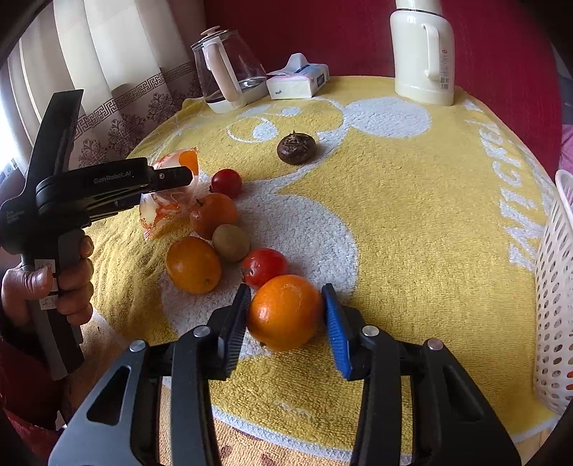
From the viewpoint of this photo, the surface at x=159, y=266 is 17.7 cm away.
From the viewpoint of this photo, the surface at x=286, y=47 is 69.0 cm away.
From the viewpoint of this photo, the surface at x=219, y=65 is 29.5 cm away.
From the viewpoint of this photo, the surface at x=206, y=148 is 31.3 cm away.
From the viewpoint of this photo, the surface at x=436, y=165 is 17.7 cm away.
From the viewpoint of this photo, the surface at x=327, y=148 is 23.1 cm away.
